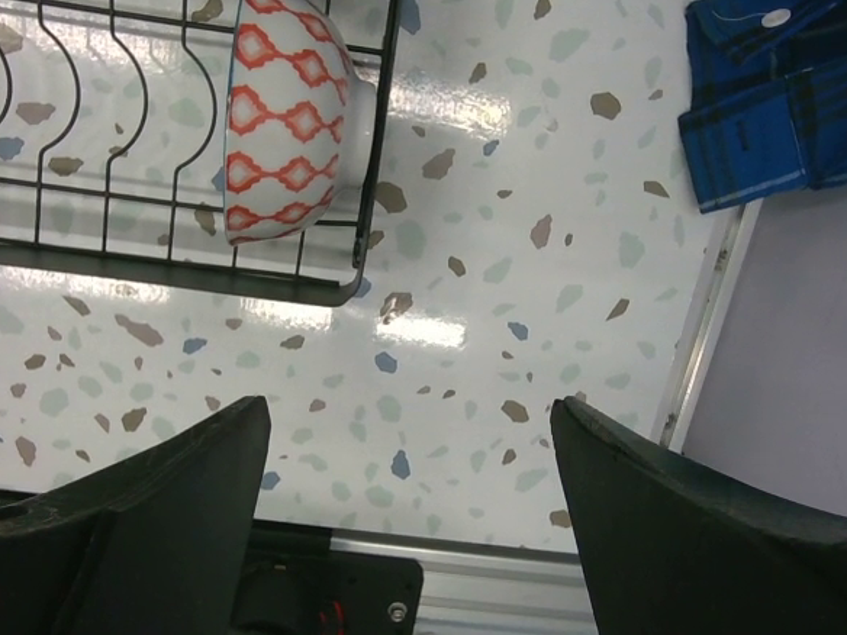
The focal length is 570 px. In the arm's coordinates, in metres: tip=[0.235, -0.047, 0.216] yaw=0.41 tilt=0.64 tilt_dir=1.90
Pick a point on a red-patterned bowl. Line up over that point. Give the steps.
Red-patterned bowl: pixel (300, 105)
Where the gripper would land: (390, 286)
Error right in the image ≈ -0.036 m
Error up in the image ≈ 0.089 m
Image right, in the arm's axes = (cos(yaw), sin(yaw)) = (cos(0.41), sin(0.41)) = (0.917, 0.399)
Image up, in the arm's axes = (-sin(yaw), cos(yaw)) = (-0.399, 0.917)
Move = error right × image right + error up × image up = -0.036 × (0.917, 0.399) + 0.089 × (-0.399, 0.917) = (-0.069, 0.067) m
New position = tip + move = (0.235, -0.047) + (-0.069, 0.067) = (0.166, 0.020) m
Length of the move = √((-0.069)² + 0.067²) = 0.096 m
Lined up before moving (within 0.02 m)? 0.096 ≥ 0.02, so no
